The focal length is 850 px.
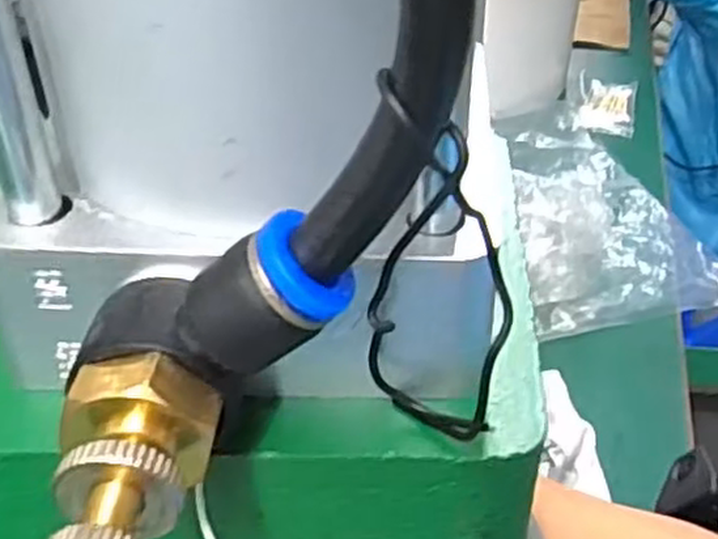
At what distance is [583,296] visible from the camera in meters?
0.59

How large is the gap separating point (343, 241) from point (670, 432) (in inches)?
18.22

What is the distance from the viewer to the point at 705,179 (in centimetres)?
122.6

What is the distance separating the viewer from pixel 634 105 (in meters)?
0.81

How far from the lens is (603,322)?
582 millimetres

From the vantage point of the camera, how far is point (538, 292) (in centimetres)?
57.6

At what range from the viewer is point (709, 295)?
0.60 meters

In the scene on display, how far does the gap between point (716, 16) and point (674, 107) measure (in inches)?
12.04

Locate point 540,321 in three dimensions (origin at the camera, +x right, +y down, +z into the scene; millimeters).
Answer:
(125, 35, 578)

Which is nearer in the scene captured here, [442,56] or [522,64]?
[442,56]

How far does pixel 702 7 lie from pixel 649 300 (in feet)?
1.55

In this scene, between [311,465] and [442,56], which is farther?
[311,465]

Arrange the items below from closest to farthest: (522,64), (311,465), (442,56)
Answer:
(442,56), (311,465), (522,64)

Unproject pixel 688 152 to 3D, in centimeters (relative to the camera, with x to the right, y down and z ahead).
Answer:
(48.7, -17.3, 121.3)

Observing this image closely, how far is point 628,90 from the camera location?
827mm

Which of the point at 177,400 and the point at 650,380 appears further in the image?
the point at 650,380

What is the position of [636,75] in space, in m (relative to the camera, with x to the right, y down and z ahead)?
(0.292, -0.204, 0.864)

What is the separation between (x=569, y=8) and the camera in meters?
0.78

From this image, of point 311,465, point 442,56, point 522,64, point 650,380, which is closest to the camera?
point 442,56

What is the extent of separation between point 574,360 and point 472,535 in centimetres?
45.2

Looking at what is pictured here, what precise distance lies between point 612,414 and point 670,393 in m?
0.04

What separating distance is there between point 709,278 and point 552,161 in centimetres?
16.8

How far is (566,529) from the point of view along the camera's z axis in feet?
0.85
